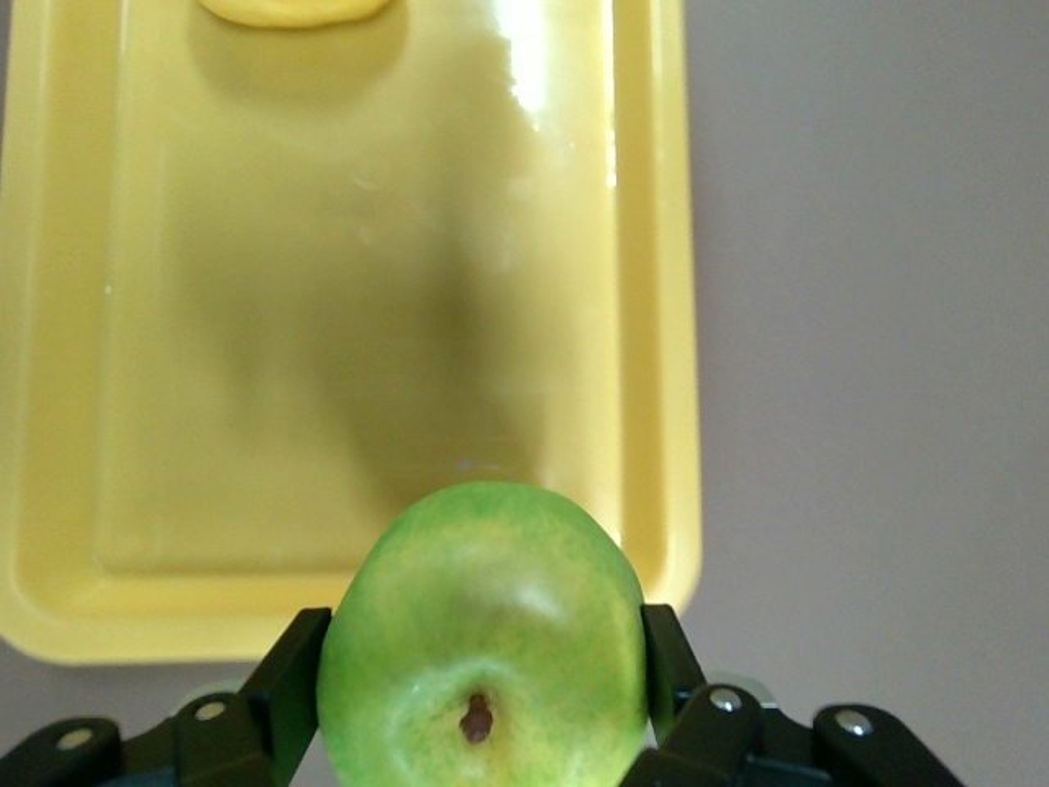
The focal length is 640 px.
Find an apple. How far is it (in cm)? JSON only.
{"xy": [482, 655], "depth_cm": 12.6}
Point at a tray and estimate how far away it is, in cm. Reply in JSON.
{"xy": [340, 271], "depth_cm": 26.6}
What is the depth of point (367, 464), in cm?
25.9
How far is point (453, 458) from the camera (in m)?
0.26
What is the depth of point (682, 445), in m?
0.25
